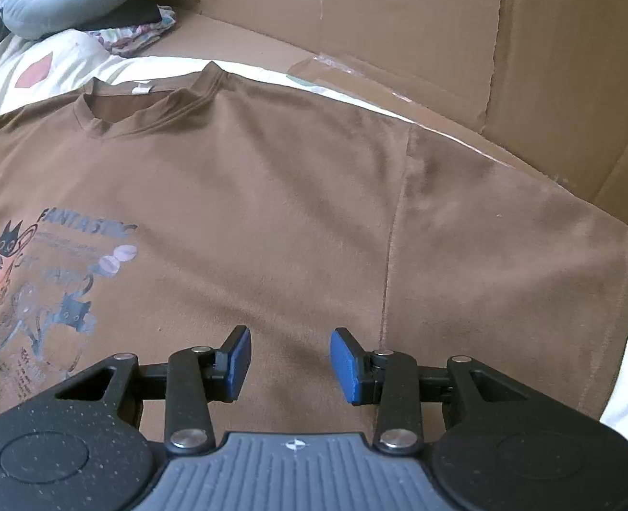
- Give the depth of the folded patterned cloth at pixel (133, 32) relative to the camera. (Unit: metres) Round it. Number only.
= 0.43
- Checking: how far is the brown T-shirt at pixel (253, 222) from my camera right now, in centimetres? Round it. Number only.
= 23
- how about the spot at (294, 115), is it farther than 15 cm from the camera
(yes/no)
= yes
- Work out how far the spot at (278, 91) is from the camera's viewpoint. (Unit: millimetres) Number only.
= 288
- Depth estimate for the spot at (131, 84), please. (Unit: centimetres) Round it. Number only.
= 34
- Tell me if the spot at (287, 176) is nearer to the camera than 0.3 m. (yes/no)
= yes
